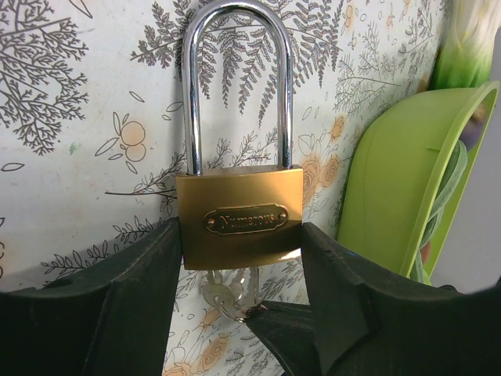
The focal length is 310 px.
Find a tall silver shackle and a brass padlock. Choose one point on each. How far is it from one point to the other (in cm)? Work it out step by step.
Tall silver shackle: at (239, 70), depth ≈ 15.1 cm
Brass padlock: at (243, 219), depth ≈ 13.5 cm
Gap in the image plane ≈ 7.2 cm
Depth gap = 15.1 - 13.5 = 1.6 cm
Straight-line distance = √(gap in the image plane² + depth gap²) = √(7.2² + 1.6²) = 7.4 cm
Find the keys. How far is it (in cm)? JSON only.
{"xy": [227, 294], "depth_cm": 16.8}
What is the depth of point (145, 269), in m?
0.094
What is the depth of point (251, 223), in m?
0.137
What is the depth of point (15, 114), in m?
0.089
